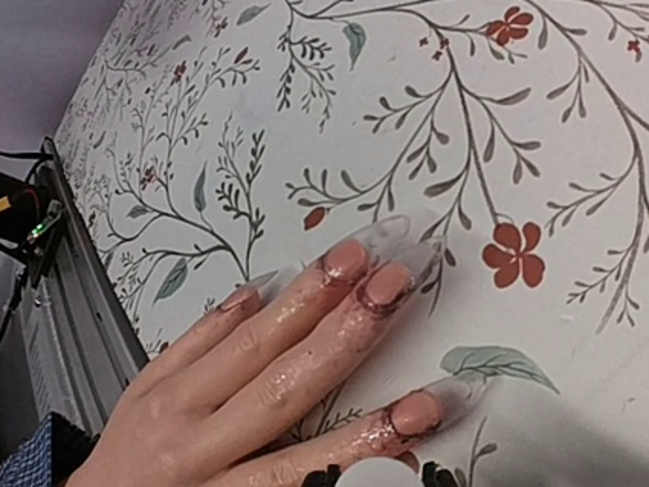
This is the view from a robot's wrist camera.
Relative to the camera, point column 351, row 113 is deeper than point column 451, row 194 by 4.2 cm.
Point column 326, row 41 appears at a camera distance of 21.2 cm.
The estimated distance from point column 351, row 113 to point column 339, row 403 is 10.1 cm.
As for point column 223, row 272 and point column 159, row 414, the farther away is point column 223, row 272.
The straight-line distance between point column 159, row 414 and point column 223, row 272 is 7.0 cm.
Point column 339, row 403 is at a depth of 14.9 cm.
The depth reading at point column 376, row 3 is 19.6 cm.
